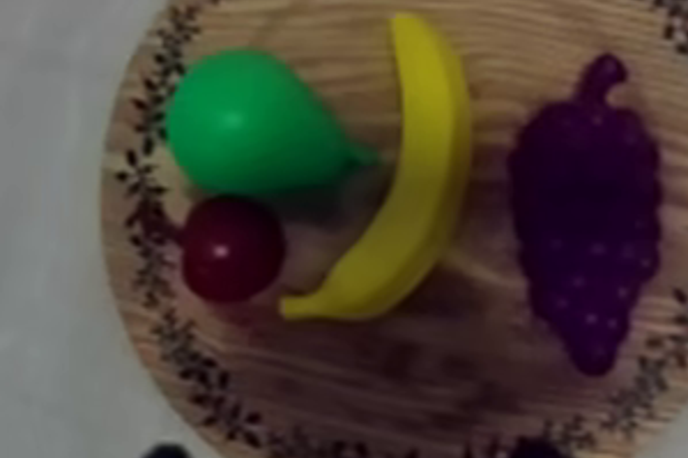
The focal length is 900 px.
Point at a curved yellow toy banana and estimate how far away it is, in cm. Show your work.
Location: (383, 265)
Edge pixels: (347, 318), (452, 50)
Apparent span = √((452 − 347)² + (318 − 50)²) = 288 px
Real span ≈ 12.5 cm
Depth = focal length × real span / apparent span = 900 × 12.5 / 288 = 39.1 cm
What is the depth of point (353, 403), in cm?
39.8
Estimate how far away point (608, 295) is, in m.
0.349
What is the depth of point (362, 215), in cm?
40.6
